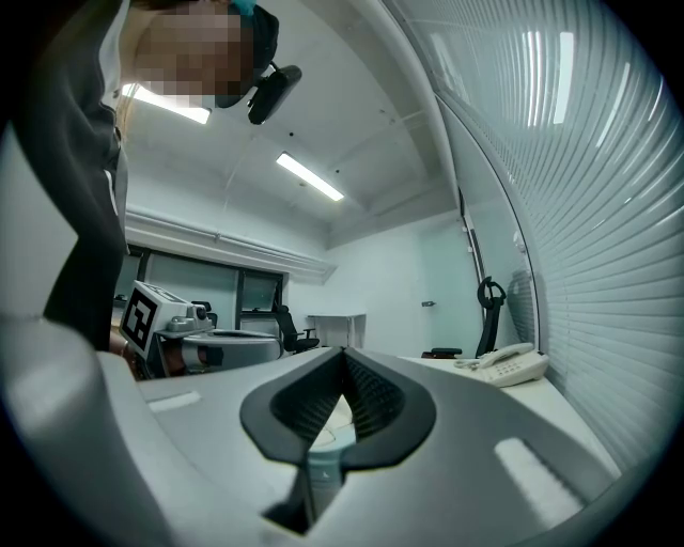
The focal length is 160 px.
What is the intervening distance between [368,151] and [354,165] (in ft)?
1.248

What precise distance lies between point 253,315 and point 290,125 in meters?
3.370

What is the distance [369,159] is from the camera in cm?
252.4

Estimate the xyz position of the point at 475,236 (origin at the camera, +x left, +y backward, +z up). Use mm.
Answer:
(-2053, -2115, 522)

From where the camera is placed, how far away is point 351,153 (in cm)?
238.1

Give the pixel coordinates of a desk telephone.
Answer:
(502, 365)

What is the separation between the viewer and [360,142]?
2184 mm

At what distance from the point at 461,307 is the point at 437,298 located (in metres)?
0.391

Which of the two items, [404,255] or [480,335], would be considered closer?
[480,335]

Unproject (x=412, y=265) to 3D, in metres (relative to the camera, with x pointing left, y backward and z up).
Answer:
(-1.190, -2.746, 0.073)

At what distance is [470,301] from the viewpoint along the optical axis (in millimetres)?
2033

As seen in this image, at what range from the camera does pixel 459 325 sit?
6.840ft

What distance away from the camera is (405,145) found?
211.3cm

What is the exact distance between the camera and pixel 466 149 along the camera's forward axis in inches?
30.07

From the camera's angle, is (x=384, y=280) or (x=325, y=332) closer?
(x=384, y=280)

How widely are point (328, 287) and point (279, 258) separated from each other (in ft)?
4.752

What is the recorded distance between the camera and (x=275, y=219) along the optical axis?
10.433ft

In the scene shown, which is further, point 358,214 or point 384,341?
point 358,214
